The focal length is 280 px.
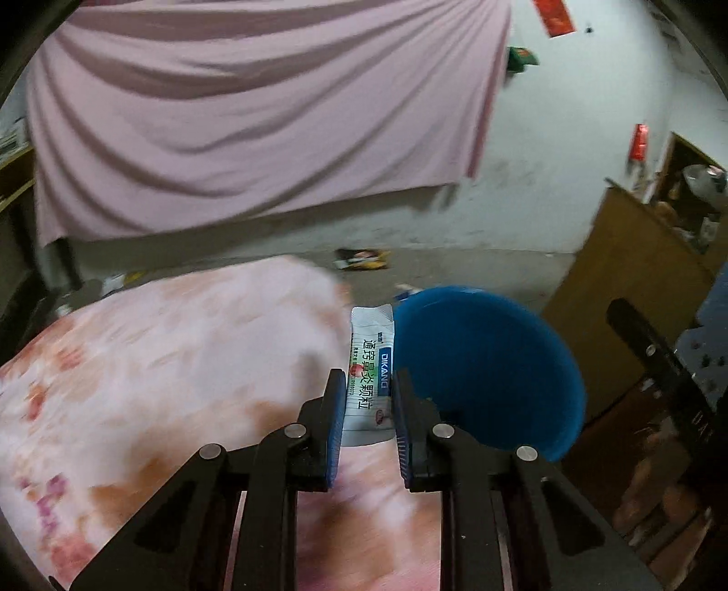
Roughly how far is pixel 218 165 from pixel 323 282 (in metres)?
0.729

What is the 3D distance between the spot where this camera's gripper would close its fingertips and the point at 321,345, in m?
0.091

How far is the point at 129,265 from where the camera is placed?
2.843 ft

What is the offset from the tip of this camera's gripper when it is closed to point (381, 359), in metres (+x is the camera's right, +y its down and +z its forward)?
(0.008, -0.009, 0.004)

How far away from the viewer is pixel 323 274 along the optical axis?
331 millimetres

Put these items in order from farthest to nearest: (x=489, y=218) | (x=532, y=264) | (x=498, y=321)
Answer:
1. (x=532, y=264)
2. (x=489, y=218)
3. (x=498, y=321)

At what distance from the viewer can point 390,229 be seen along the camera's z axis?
1246 millimetres

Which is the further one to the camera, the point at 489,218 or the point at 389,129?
the point at 489,218

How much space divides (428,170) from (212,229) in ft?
2.905

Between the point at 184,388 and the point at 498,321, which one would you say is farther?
the point at 498,321

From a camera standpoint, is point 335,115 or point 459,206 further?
point 459,206

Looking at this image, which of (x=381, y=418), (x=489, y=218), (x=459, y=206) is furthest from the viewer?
(x=489, y=218)

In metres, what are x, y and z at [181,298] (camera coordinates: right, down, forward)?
(-0.170, -0.007, 0.218)

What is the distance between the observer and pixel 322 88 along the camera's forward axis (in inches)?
27.30

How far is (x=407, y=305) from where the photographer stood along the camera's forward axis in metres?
0.340

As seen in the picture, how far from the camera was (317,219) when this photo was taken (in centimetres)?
109.6

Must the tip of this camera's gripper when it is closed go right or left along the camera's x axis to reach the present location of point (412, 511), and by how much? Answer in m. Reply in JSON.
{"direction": "right", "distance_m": 0.028}

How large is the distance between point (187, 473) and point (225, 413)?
121 millimetres

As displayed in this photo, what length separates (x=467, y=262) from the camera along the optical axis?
1.382 meters

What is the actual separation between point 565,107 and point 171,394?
1.917 metres

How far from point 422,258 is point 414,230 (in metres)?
0.138

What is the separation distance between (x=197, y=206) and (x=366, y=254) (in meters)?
0.747

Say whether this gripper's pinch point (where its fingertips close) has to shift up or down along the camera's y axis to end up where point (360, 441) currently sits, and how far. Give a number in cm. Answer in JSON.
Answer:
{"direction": "down", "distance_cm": 2.2}

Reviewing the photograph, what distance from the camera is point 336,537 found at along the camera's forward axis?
4.38 inches

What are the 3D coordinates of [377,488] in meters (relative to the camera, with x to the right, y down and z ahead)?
(0.007, 0.105, 0.137)

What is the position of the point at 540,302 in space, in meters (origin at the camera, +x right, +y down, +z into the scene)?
(0.924, -0.026, 1.274)

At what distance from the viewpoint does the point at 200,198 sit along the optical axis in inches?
29.90
